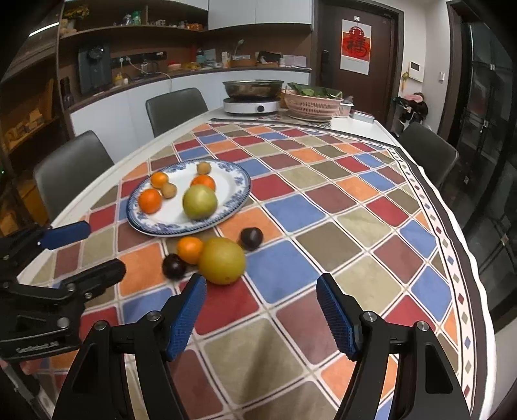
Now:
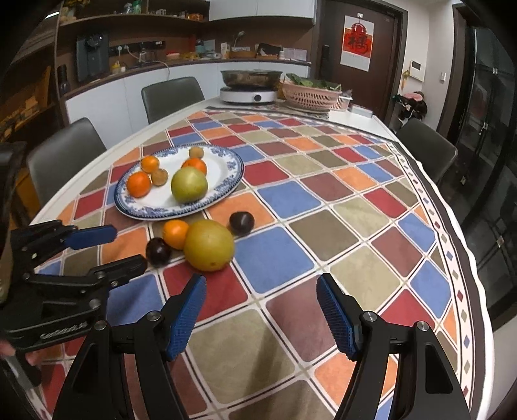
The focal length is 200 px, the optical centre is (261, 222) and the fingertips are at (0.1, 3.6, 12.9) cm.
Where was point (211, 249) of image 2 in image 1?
[224, 264]
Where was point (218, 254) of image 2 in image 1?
[231, 269]
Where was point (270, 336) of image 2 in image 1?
[280, 342]
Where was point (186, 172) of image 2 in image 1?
[196, 189]
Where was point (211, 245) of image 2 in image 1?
[224, 261]
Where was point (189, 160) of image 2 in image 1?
[197, 177]
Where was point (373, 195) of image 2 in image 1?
[376, 205]
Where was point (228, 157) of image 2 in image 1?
[235, 172]
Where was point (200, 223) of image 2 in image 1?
[213, 240]
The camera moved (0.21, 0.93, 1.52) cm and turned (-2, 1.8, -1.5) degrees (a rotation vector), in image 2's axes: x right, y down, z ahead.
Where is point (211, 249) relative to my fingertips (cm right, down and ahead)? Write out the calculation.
Match in image 1: (224, 264)
Lens distortion: small
Corrected for the turn = (224, 264) rotated by (2, -1.8, 1.5) degrees = (217, 256)
Shift in y = 256 - 249 = 7 px, too small to triangulate
Depth by eye ≈ 16.1 cm
Right of the camera = (x - centre x) × depth / focal length = (211 - 261) × 16.1 / 200 = -4.0 cm
Down from the camera = (y - centre y) × depth / focal length = (249 - 222) × 16.1 / 200 = 2.2 cm
From the fingertips = (right, down, depth) - fingertips = (-4.0, 2.2, 16.1) - (0.1, 3.6, 12.9) = (-4.1, -1.4, 3.2) cm
Would closing now pinch that exact spot? no
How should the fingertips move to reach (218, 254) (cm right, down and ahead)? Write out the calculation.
Match in image 1: (231, 269)
Lens distortion: small
Corrected for the turn = (231, 269) rotated by (2, -1.8, 1.5) degrees = (224, 261)
Shift in y = 261 - 254 = 7 px, too small to triangulate
Depth by eye ≈ 16.3 cm
Right of the camera = (x - centre x) × depth / focal length = (218 - 261) × 16.3 / 200 = -3.5 cm
Down from the camera = (y - centre y) × depth / focal length = (254 - 222) × 16.3 / 200 = 2.6 cm
From the fingertips = (right, down, depth) - fingertips = (-3.5, 2.6, 16.3) - (0.1, 3.6, 12.9) = (-3.6, -1.0, 3.4) cm
Would closing now pinch that exact spot? no
